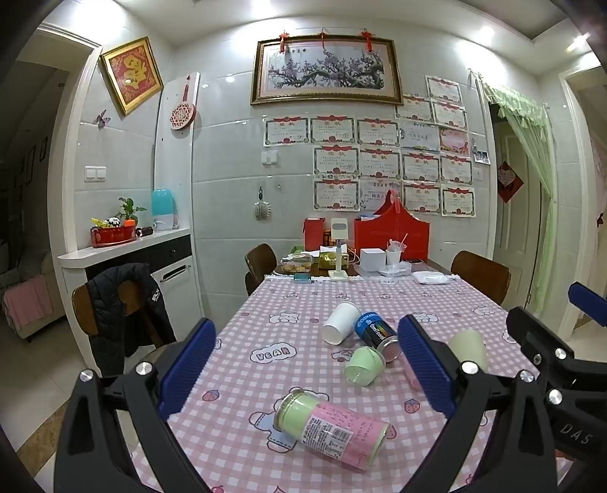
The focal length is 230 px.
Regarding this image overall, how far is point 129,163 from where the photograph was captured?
1.12 m

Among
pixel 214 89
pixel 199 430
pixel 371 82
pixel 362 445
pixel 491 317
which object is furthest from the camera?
pixel 214 89

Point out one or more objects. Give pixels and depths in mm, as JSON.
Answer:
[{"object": "blue-black can", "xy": [378, 336], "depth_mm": 400}, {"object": "white paper cup", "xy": [340, 322], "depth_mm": 471}, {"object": "small green cup", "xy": [363, 366], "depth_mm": 333}, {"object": "pale yellow cup", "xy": [469, 349], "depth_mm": 298}]

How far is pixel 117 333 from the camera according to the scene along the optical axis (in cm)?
63.9

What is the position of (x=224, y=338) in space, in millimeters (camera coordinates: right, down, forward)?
(-183, 191, 479)

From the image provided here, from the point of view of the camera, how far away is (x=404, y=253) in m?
1.17

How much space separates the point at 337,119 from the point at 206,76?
1.04 metres

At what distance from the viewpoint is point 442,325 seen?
0.51 m

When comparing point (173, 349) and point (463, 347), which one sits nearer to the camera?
point (173, 349)

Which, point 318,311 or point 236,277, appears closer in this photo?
point 318,311

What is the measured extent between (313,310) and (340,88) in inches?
51.78

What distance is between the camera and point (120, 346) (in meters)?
0.63

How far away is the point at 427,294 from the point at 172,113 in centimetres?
183.7

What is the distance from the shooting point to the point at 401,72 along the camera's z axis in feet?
3.62

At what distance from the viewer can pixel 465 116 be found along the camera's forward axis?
111.1cm

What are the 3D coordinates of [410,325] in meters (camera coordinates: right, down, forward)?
(0.049, 0.033, 0.097)

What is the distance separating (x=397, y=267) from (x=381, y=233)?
0.980 ft

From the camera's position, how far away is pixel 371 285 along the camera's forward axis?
822 millimetres
